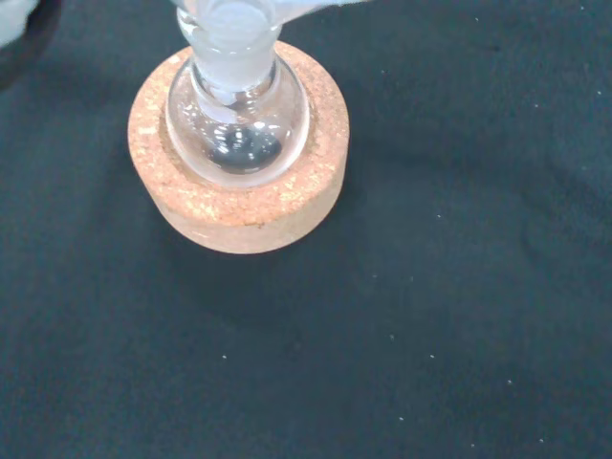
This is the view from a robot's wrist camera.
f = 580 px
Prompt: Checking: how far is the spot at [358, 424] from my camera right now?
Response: about 214 mm

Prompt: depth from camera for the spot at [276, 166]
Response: about 211 mm

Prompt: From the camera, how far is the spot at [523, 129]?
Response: about 261 mm

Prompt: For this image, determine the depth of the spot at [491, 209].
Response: about 247 mm

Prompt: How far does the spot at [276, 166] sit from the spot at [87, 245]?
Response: about 87 mm

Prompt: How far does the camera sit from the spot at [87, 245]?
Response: about 237 mm

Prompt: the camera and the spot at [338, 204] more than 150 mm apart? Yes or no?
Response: yes

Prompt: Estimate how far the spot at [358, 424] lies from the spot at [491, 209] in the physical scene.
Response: about 104 mm

